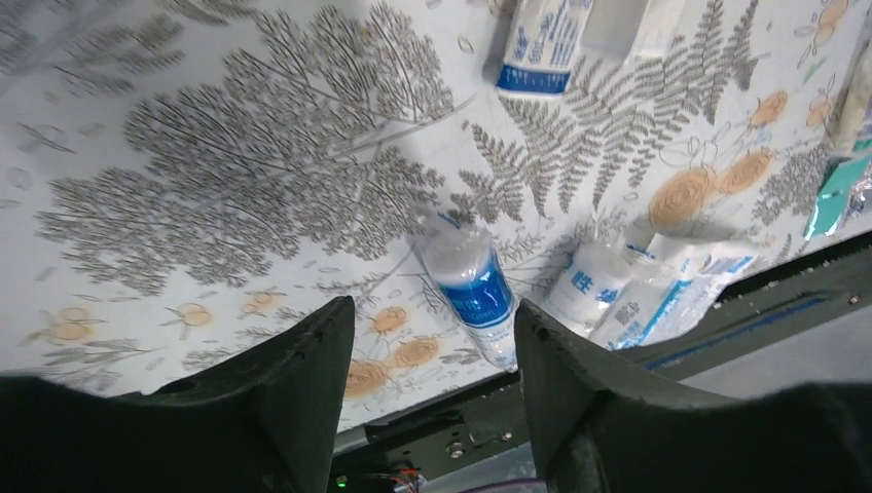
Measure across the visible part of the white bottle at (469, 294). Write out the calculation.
True size ≈ 2.7 cm
Opposite edges: (448, 302), (505, 282)
Apparent size = √((505 - 448)² + (302 - 282)²) = 60 px
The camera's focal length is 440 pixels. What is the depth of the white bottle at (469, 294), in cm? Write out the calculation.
Depth = focal length × true size / apparent size = 440 × 2.7 / 60 = 19.8 cm
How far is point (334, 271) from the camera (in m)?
0.204
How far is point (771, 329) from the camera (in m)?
0.409
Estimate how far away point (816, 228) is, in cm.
30.8
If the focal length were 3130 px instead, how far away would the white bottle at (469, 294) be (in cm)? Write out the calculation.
Depth = focal length × true size / apparent size = 3130 × 2.7 / 60 = 140.8 cm
